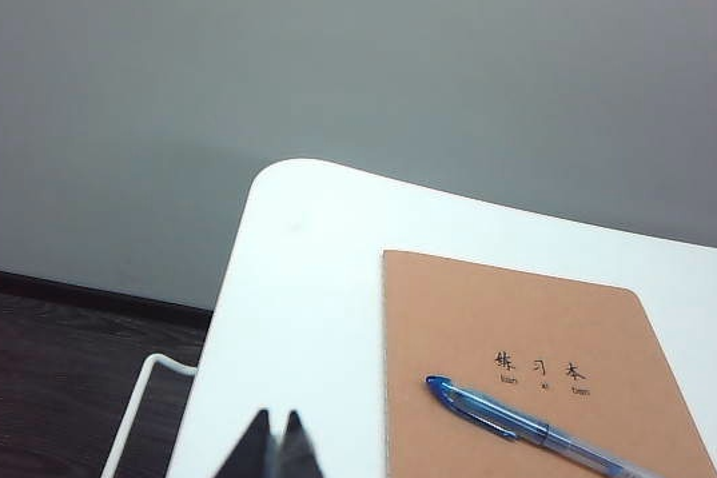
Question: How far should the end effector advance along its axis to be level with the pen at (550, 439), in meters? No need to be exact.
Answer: About 0.15 meters

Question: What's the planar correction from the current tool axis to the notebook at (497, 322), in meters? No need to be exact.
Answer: Right: 0.11 meters; down: 0.18 meters

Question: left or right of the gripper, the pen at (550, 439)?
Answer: Right

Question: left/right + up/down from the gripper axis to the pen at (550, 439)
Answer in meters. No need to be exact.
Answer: Right: 0.12 meters; down: 0.18 meters

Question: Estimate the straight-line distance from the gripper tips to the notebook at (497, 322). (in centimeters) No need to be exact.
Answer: About 31 centimeters

